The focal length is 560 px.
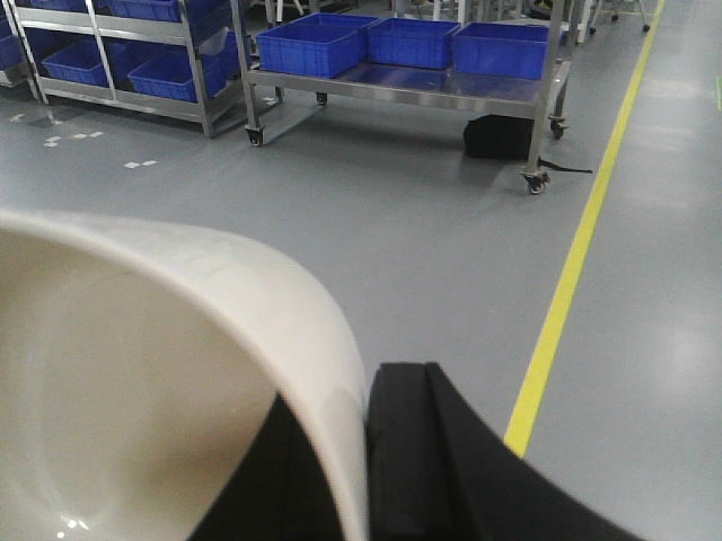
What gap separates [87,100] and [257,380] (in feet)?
11.593

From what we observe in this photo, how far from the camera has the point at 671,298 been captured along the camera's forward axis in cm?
172.8

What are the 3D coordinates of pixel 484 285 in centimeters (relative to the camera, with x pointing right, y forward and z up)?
(41.1, 179.9, -10.9)

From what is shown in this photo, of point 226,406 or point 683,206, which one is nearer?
point 226,406

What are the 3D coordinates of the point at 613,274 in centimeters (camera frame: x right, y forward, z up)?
(83.6, 183.4, -7.4)

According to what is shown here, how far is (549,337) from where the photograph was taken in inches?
62.72

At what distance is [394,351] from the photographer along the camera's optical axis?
1.559 meters

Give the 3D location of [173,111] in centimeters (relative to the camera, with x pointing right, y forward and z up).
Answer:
(-95.7, 295.0, 73.9)

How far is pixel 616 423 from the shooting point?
1.343 m

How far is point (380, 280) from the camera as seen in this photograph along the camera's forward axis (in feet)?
6.032

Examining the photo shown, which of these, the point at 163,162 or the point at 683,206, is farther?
the point at 163,162

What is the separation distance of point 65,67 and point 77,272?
3509 millimetres

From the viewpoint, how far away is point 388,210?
7.328 ft

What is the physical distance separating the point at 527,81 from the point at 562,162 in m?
0.407

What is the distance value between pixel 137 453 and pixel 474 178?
2.388m

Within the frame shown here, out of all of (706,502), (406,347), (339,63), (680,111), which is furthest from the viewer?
(680,111)

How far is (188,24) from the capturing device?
262.8cm

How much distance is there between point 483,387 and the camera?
1.442m

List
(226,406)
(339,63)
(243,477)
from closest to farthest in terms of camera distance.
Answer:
(243,477) < (226,406) < (339,63)

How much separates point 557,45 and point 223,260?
7.273 ft

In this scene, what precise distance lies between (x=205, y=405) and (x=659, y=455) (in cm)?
138.5

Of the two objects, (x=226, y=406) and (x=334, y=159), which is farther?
(x=334, y=159)

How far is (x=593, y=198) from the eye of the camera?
7.415 feet
